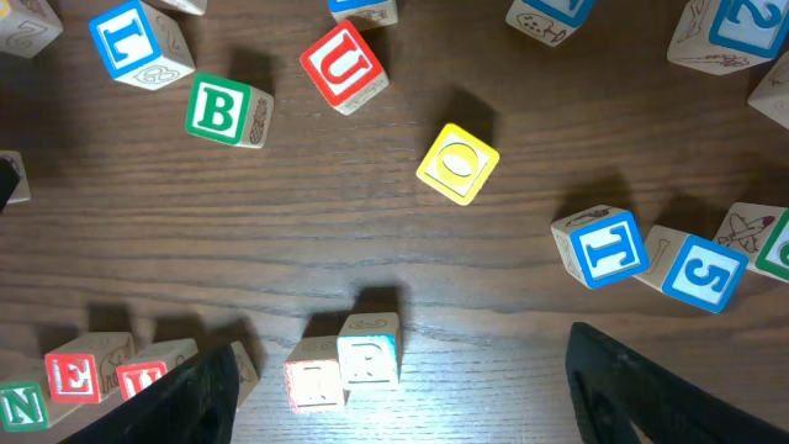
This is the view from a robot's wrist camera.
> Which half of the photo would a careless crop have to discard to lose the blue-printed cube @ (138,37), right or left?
left
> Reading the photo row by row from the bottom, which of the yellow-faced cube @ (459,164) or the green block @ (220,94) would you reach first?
the yellow-faced cube
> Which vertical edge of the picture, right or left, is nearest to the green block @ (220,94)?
left
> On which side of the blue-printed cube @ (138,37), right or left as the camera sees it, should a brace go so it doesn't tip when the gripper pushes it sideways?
left
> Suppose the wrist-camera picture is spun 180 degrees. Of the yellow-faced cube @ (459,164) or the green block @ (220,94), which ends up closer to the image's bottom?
the green block
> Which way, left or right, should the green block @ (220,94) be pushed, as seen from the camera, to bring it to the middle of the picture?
right
